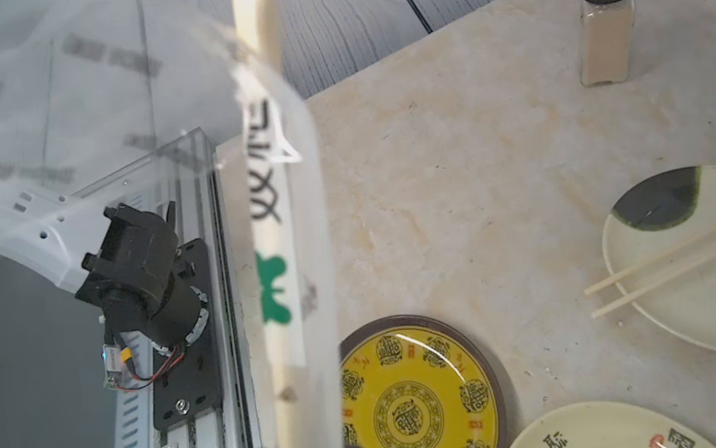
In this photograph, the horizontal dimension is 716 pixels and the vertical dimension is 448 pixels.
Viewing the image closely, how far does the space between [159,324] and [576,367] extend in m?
0.354

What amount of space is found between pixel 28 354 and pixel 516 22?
69.7cm

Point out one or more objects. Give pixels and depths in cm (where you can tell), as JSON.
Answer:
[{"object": "clear packaging", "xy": [276, 205]}, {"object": "yellow plate", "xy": [418, 422], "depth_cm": 38.9}]

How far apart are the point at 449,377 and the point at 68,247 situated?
1.035 feet

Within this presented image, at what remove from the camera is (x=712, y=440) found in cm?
34.0

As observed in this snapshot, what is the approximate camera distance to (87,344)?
1.713 feet

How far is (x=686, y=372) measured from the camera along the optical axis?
14.29 inches

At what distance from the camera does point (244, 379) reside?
0.454m

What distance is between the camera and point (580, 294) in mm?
410

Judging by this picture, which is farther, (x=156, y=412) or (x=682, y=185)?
(x=156, y=412)

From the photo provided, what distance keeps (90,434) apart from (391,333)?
313 millimetres

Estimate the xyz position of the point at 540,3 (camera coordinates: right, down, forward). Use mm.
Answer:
(225, -258, 607)

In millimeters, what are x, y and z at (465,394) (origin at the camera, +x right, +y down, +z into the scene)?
(80, 119, 389)

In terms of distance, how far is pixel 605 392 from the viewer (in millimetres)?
370

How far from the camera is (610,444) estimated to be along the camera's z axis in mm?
347

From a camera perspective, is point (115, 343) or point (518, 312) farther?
point (115, 343)

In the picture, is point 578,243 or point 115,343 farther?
point 115,343

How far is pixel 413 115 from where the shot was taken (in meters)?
0.570
